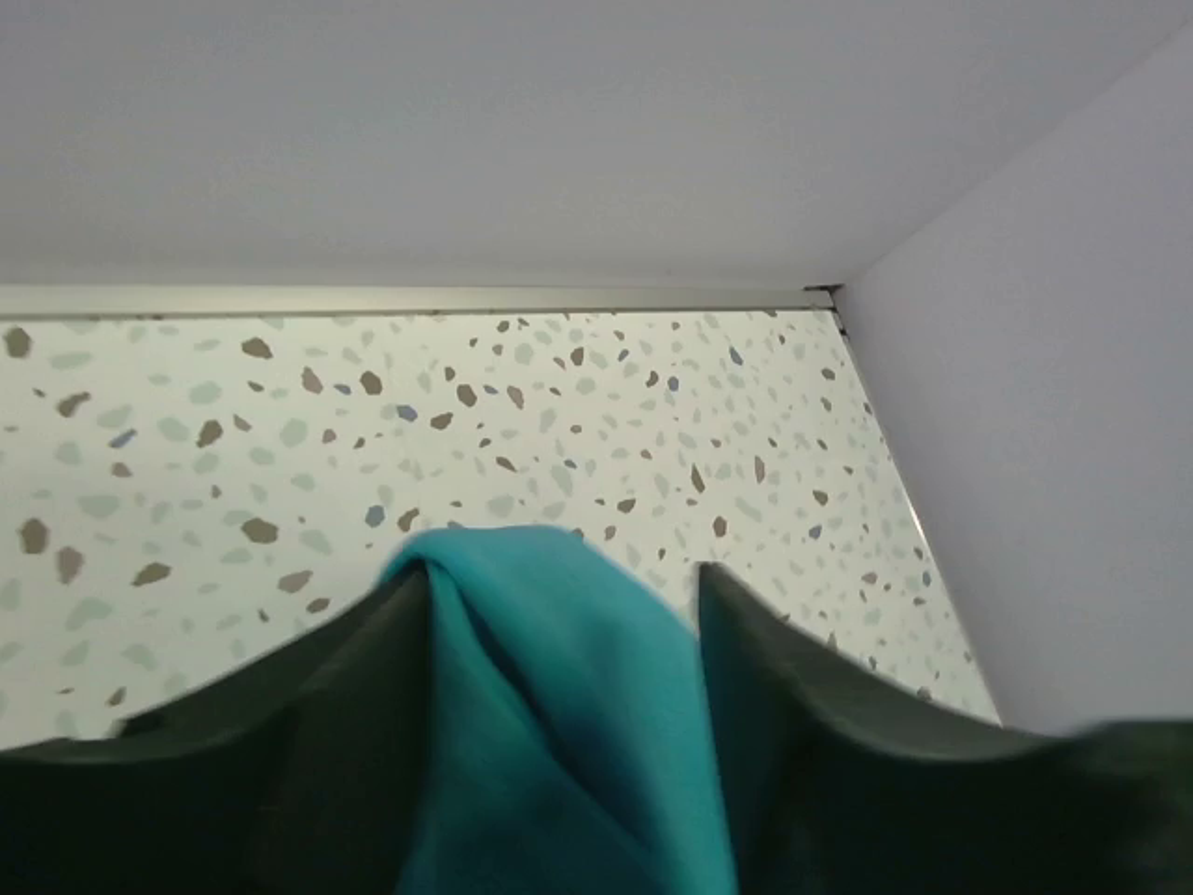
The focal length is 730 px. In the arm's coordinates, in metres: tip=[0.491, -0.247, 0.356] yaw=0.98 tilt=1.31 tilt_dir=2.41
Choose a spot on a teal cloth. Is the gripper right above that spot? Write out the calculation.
Teal cloth: pixel (573, 782)
Spot straight below the gripper: (323, 713)
Offset right in the picture ≈ 0.005 m
Offset up in the picture ≈ -0.039 m
Picture right, in the arm's axes = (cos(yaw), sin(yaw)) = (cos(0.98), sin(0.98)) = (0.557, 0.830)
Picture up, in the arm's axes = (-sin(yaw), cos(yaw)) = (-0.830, 0.557)
Move = offset right × picture right + offset up × picture up = 0.005 × (0.557, 0.830) + (-0.039) × (-0.830, 0.557) = (0.035, -0.018) m
Target = tip + move = (0.491, -0.247) + (0.035, -0.018) = (0.526, -0.265) m
Length of the move = √(0.035² + (-0.018)²) = 0.039 m
Lined up (within 0.02 m)? 0.039 ≥ 0.02, so no
